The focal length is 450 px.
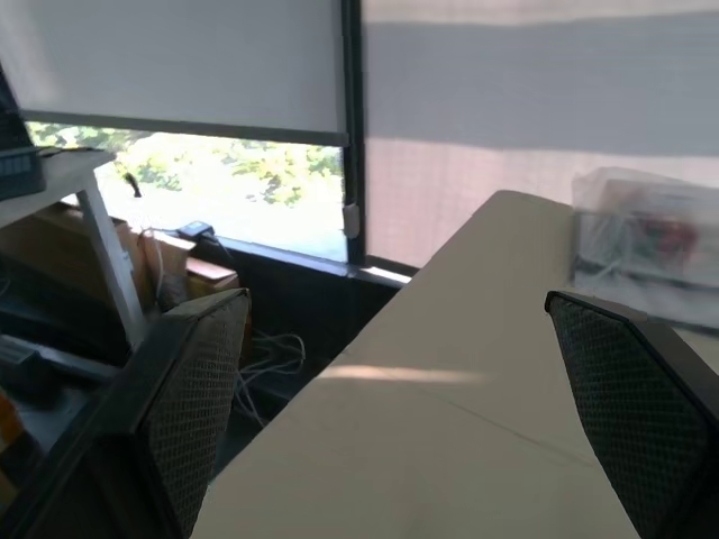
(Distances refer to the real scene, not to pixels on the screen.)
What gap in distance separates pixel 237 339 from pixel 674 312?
441 millimetres

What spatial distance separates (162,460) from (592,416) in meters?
0.076

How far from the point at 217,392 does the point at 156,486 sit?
21 mm

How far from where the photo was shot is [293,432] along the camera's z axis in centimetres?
30.1

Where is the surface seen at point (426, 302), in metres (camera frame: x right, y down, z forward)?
(0.064, 0.028, 0.427)

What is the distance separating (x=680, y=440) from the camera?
0.063 m

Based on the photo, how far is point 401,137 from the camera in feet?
2.931

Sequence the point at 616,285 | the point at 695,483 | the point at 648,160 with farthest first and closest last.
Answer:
the point at 648,160 > the point at 616,285 > the point at 695,483

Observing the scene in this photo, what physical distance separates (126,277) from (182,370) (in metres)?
1.188

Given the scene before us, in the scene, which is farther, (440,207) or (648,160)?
(440,207)

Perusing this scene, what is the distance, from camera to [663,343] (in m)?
0.071

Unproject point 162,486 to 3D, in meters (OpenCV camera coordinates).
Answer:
(-0.028, 0.030, 0.062)

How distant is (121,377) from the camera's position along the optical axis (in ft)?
0.210

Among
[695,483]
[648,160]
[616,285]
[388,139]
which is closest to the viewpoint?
[695,483]

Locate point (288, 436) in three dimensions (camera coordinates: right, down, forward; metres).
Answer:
(-0.048, 0.110, 0.298)

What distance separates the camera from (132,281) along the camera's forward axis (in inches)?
45.87

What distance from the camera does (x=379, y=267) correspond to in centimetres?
108.7

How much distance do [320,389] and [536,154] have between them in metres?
0.635

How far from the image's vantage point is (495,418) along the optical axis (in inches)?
12.14

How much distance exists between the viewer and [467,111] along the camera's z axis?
805 millimetres

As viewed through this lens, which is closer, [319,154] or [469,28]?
[469,28]

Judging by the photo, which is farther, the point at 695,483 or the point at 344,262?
the point at 344,262

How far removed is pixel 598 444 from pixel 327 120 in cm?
93.9
